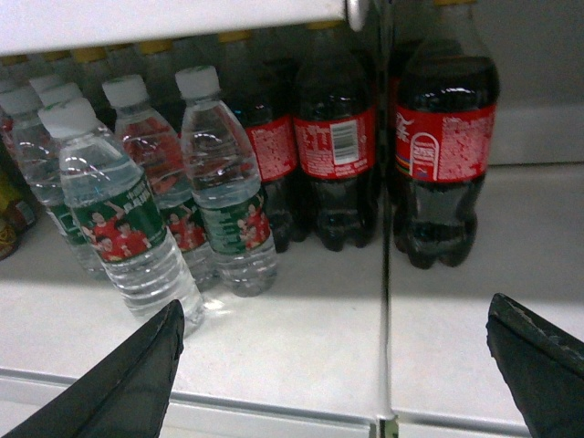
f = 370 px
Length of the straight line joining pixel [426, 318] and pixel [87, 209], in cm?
approximately 28.4 centimetres
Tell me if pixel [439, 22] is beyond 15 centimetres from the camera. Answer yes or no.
yes
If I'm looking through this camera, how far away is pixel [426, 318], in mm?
approximately 322 millimetres
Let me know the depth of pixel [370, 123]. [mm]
approximately 328 millimetres
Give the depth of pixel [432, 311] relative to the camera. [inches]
approximately 12.9 inches
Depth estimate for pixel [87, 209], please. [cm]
approximately 25.1 centimetres
